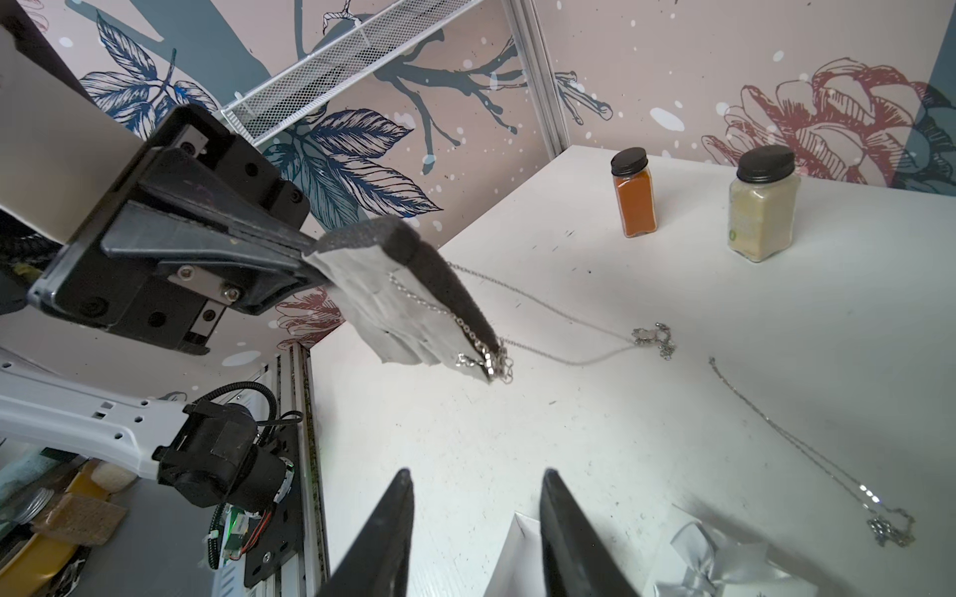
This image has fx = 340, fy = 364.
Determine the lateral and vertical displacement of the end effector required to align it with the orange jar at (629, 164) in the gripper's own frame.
0.187 m right and 0.036 m up
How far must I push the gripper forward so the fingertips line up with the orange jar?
0.379 m
